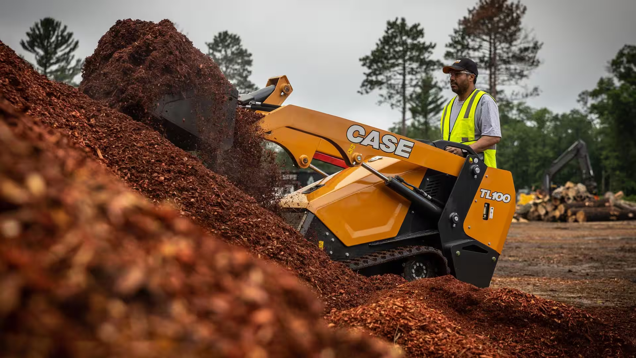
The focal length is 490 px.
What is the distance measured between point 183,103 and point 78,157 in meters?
2.51

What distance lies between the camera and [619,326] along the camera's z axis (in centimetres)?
363

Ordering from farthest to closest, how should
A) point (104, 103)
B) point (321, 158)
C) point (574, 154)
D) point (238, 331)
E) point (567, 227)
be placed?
point (574, 154), point (567, 227), point (321, 158), point (104, 103), point (238, 331)

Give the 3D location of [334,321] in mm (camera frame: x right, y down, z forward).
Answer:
(92, 798, 2740)

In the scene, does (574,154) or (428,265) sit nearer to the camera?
(428,265)

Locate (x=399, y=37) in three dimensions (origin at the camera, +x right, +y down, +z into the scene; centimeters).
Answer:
(525, -910, 3147)

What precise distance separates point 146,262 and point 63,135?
192cm

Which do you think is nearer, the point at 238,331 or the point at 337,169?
the point at 238,331

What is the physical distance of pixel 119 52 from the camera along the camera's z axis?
3.91 metres

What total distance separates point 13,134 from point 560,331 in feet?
11.2

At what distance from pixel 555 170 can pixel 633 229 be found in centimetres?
926

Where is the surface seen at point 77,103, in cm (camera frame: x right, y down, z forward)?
(-167, -52, 339)

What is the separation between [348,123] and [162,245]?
3349mm

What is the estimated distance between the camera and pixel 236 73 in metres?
35.8

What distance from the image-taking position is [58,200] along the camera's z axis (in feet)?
3.24

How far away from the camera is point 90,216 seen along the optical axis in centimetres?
102

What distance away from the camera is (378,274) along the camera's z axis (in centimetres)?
434

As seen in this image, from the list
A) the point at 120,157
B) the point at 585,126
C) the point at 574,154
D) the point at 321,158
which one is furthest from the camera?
the point at 585,126

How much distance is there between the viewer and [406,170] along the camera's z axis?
4832 mm

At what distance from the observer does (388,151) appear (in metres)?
4.47

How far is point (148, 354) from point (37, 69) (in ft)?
11.3

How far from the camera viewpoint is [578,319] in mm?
3385

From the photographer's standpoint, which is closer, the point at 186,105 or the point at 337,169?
the point at 186,105
